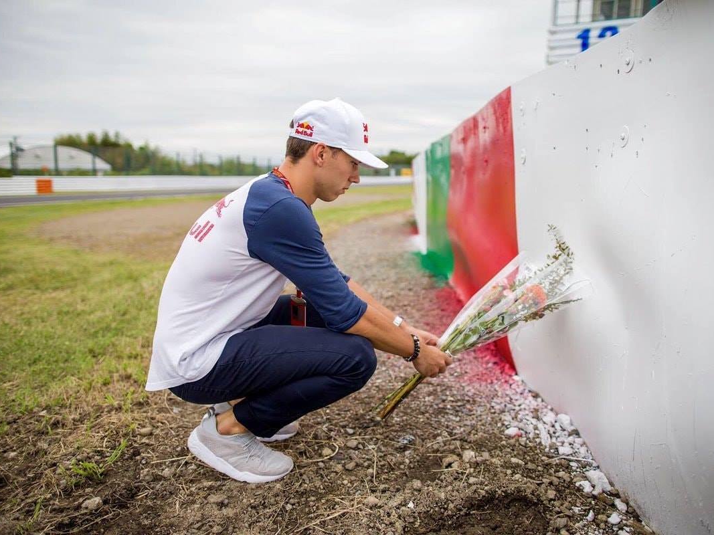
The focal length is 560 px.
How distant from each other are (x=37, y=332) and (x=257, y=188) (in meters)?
3.05

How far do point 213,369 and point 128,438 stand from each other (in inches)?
33.8

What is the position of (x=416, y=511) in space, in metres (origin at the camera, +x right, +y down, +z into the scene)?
(0.25, 1.01, 2.31)

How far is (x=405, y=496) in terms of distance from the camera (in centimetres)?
241

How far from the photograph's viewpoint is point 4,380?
3.55m

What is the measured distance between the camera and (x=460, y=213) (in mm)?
5275

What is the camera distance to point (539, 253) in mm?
3040

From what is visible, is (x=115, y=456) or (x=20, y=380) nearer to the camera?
(x=115, y=456)

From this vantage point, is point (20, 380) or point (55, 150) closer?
point (20, 380)

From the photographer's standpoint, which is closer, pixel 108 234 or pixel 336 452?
pixel 336 452

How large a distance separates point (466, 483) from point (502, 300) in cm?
90

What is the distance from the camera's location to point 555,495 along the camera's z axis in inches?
93.0

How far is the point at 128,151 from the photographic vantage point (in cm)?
3038

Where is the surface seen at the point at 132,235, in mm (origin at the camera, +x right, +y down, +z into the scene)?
(-4079, -578, 10200)

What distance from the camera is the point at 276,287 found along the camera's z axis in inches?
100

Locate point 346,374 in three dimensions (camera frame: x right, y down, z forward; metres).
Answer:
(-0.05, 0.48, 2.52)

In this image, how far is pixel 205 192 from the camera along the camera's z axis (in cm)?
2750

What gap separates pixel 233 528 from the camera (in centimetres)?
226

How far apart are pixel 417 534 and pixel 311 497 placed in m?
0.51

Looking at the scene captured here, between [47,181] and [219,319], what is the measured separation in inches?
1017

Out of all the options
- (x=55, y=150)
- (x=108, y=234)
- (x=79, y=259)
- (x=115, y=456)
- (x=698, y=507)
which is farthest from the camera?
(x=55, y=150)

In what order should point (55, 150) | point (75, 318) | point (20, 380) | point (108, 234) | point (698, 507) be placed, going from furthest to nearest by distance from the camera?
1. point (55, 150)
2. point (108, 234)
3. point (75, 318)
4. point (20, 380)
5. point (698, 507)

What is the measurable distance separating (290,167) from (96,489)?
167cm
